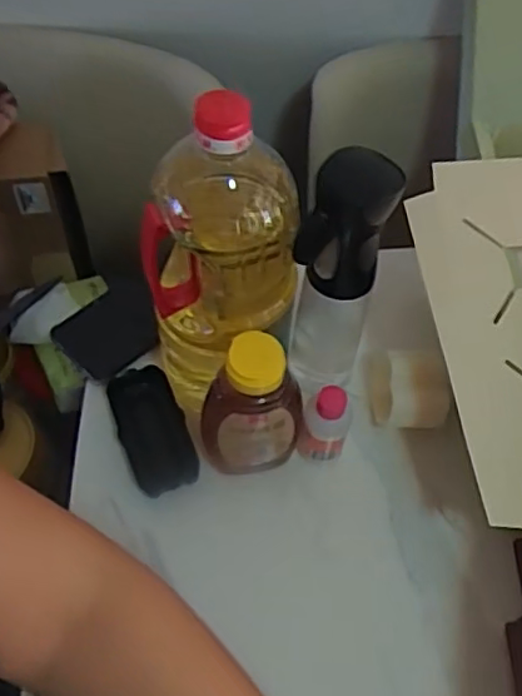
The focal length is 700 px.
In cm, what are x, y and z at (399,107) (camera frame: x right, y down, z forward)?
(15.7, -27.2, 78.1)

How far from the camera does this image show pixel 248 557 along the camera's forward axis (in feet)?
1.831

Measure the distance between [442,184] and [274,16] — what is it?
0.275m

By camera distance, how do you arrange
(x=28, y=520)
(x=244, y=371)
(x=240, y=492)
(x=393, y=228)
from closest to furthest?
(x=28, y=520) < (x=244, y=371) < (x=240, y=492) < (x=393, y=228)

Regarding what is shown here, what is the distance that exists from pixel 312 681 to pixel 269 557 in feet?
0.304

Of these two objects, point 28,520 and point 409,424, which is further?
point 409,424

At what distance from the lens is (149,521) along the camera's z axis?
22.28 inches

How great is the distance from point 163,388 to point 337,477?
167 millimetres

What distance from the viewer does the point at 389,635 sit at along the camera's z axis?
527mm

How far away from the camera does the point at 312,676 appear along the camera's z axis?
1.678 feet

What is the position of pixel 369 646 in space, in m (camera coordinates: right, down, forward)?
(0.080, 0.219, 0.523)

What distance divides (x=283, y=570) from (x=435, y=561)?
0.120m

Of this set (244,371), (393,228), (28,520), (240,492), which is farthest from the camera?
(393,228)

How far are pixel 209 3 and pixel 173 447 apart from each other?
1.440 ft

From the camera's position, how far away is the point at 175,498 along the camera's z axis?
0.577 m

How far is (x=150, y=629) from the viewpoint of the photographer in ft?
1.251

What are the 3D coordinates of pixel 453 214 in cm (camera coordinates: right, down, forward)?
(15.7, -10.8, 56.5)

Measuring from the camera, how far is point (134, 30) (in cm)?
76.2

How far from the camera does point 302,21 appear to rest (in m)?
0.709

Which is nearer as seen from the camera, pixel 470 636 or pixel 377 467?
pixel 470 636

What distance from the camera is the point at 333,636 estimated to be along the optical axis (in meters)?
0.528

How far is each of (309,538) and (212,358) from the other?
165mm

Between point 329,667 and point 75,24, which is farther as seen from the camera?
point 75,24
